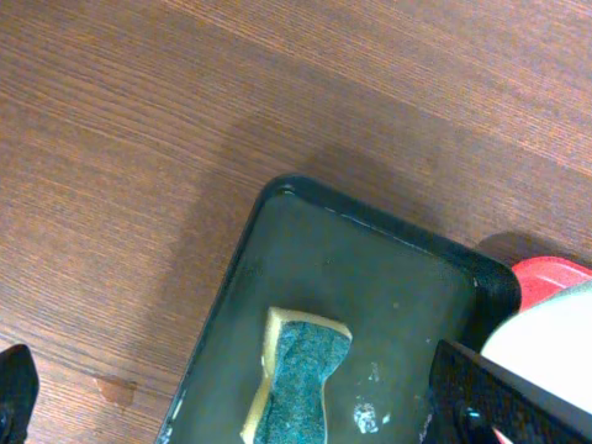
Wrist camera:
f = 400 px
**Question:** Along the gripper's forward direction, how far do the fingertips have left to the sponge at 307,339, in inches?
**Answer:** 5.1 in

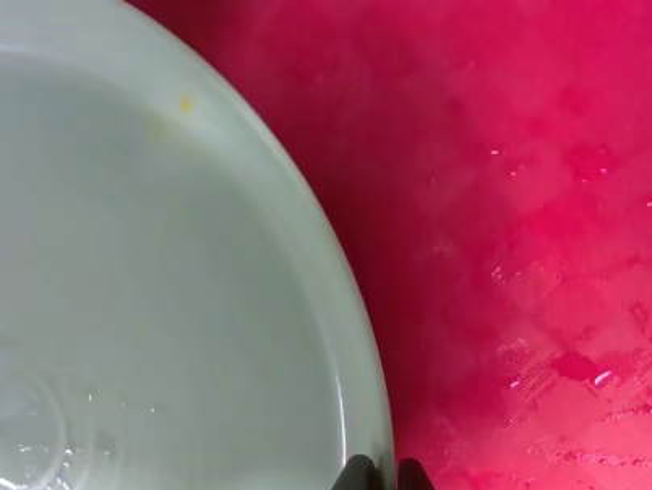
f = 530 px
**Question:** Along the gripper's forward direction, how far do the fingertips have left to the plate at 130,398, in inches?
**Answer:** 0.9 in

